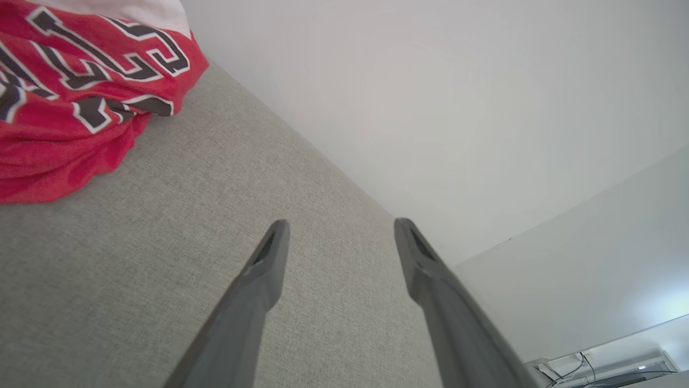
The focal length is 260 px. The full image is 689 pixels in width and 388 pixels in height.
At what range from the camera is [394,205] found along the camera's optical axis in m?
0.696

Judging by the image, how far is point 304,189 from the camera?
12.42 inches

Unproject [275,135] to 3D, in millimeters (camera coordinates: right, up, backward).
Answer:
(-88, 68, -350)

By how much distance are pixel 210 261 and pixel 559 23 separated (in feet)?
2.119

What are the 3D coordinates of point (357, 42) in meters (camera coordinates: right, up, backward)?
(0.026, 0.264, -0.482)

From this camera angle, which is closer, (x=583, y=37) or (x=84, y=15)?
(x=84, y=15)

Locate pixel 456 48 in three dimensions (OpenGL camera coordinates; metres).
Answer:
(0.208, 0.256, -0.481)

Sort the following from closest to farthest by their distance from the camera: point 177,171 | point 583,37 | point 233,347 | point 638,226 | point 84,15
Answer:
point 233,347
point 84,15
point 177,171
point 583,37
point 638,226

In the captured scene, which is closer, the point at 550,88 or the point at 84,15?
the point at 84,15

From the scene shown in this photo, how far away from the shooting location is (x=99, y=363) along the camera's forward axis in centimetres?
12.6

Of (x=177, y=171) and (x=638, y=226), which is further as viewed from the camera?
(x=638, y=226)

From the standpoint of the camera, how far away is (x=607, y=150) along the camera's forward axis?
1.947 ft

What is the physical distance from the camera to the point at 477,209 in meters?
0.705

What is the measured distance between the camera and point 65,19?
142mm

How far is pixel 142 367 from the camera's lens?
0.136m

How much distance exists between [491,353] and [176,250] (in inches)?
7.42

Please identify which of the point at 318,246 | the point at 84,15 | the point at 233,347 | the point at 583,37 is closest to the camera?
the point at 233,347

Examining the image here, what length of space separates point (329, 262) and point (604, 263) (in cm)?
102.7

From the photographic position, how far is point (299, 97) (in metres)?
0.542

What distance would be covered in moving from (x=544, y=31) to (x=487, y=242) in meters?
0.553

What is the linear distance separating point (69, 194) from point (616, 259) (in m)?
1.252

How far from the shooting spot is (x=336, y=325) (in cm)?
23.2
